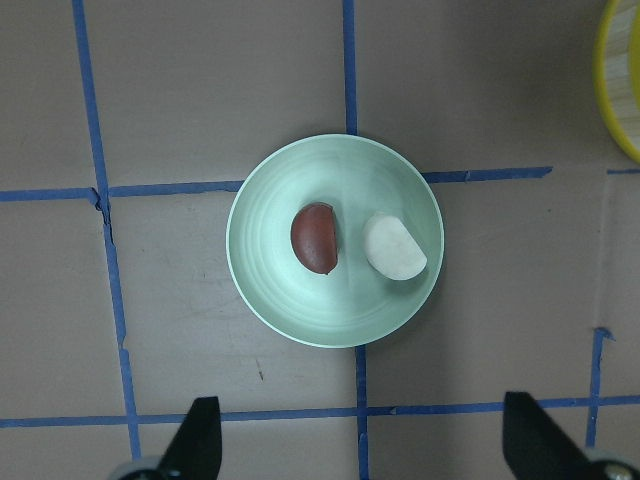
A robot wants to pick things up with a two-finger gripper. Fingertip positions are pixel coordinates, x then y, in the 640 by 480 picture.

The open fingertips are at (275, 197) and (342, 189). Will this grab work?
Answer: No

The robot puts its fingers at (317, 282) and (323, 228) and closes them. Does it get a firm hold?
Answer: No

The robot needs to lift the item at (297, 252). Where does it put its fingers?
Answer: [[281, 240], [347, 232]]

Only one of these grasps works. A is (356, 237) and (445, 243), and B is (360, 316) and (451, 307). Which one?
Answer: A

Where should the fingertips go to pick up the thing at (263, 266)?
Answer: [[353, 240], [449, 230]]

